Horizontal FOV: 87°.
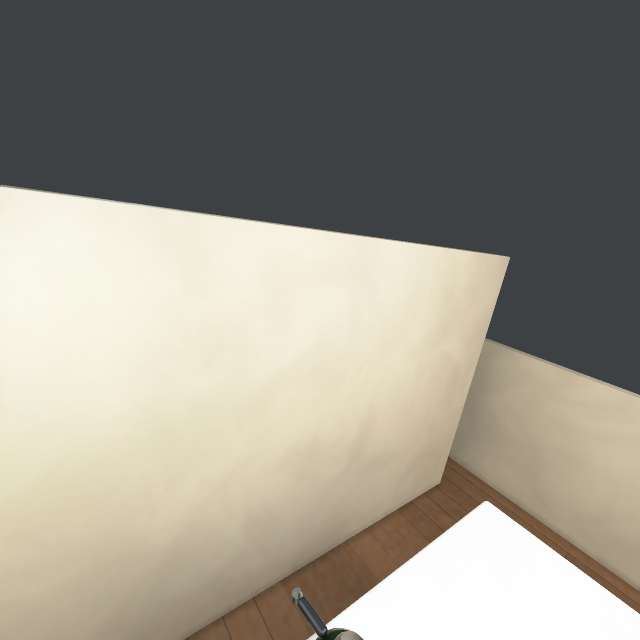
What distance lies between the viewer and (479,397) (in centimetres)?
243.4

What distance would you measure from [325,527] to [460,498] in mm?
1109

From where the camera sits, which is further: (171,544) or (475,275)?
(475,275)

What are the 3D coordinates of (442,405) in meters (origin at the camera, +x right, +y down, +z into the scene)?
(0.734, 0.512, 1.994)

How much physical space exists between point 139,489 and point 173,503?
0.139 meters

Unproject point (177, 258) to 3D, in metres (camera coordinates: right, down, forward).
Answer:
(-0.361, -0.156, 0.842)

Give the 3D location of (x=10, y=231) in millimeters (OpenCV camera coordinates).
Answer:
(-600, -172, 645)

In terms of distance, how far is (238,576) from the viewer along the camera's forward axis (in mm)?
1375

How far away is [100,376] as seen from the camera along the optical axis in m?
0.822

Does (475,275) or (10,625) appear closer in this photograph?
(10,625)

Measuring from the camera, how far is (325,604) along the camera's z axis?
1495 millimetres

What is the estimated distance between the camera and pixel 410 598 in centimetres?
87.9

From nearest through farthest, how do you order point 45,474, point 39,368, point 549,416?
point 39,368
point 45,474
point 549,416

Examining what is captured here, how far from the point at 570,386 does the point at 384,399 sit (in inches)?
49.12

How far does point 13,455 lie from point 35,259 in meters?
0.461

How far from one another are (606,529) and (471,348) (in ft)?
4.114

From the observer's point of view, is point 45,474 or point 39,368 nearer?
point 39,368

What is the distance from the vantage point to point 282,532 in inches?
57.37

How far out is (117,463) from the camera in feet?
3.011

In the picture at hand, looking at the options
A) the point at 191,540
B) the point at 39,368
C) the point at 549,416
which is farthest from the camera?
the point at 549,416

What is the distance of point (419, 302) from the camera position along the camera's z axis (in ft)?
4.992

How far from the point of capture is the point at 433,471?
2.225 meters

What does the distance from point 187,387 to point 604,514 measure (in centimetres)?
238.7
